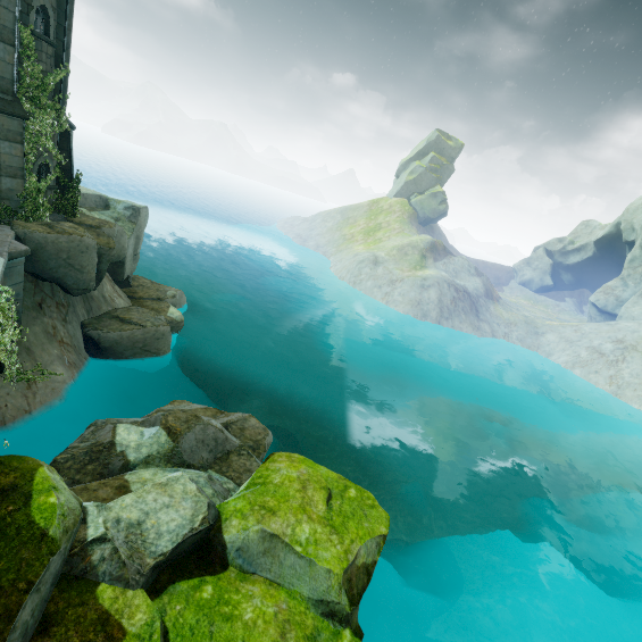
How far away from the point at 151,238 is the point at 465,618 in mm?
60828

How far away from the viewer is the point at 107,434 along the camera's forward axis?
10.5 metres

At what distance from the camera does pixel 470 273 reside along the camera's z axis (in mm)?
49140

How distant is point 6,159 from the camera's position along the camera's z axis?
12885 millimetres

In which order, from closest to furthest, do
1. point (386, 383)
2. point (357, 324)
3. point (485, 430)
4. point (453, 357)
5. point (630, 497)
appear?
point (630, 497) < point (485, 430) < point (386, 383) < point (453, 357) < point (357, 324)

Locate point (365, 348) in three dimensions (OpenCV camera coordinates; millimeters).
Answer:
(4372, 2632, 35640)

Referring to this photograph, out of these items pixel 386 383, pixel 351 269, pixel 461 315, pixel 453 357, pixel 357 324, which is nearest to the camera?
pixel 386 383

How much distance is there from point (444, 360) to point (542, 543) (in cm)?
2152

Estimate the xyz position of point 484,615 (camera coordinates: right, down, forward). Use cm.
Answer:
(530, 950, 1183)

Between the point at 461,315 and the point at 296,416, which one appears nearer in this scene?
the point at 296,416

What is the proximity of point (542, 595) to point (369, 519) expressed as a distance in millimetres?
8670

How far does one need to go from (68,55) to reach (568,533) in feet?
108

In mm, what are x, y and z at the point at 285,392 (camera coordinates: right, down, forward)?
(-3193, 6499, 33373)

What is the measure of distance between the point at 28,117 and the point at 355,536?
1712cm

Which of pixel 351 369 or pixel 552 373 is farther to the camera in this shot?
pixel 552 373

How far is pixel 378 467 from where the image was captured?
24.2 metres

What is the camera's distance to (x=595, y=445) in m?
30.7

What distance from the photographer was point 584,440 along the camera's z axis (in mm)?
30658

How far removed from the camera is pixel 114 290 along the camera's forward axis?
1900cm

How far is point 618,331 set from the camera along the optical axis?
41.1 meters

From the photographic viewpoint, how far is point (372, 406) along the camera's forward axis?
103ft

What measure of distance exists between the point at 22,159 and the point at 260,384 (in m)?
23.2

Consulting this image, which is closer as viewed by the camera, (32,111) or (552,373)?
(32,111)
